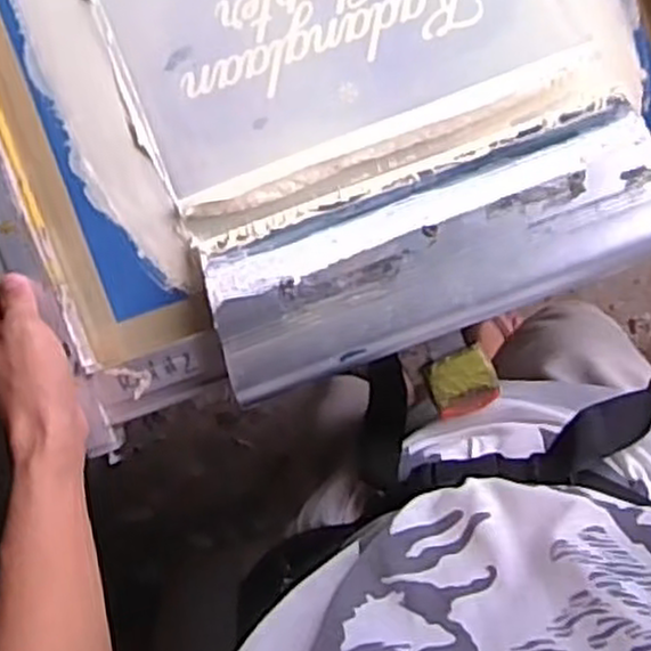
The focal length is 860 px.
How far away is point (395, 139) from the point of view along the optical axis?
575 mm

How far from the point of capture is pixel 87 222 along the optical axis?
1.978ft

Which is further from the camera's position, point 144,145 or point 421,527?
point 144,145

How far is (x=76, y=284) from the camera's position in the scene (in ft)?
1.983

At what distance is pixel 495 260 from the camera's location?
0.533m

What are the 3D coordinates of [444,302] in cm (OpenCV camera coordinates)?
(7.4, -1.4, 53.3)

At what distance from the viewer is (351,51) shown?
582 mm

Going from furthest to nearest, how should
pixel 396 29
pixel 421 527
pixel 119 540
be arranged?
pixel 119 540
pixel 396 29
pixel 421 527

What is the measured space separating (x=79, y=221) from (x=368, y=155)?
20.7cm

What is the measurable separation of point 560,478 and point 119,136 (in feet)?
1.206

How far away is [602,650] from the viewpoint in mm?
348

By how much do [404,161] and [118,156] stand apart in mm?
197

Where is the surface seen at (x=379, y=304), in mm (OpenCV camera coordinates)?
(34, -13, 539)

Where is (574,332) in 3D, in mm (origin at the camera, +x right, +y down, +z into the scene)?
(245, 7, 835)

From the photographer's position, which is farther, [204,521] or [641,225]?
[204,521]

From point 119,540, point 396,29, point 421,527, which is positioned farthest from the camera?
point 119,540

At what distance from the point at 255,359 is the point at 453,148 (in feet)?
0.640

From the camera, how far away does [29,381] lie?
527 mm

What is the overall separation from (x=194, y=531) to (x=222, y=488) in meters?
0.091

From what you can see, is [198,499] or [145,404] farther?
[198,499]

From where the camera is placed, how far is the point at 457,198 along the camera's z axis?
1.830ft

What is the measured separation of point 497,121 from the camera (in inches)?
22.49

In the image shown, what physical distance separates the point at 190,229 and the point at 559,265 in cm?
24.9
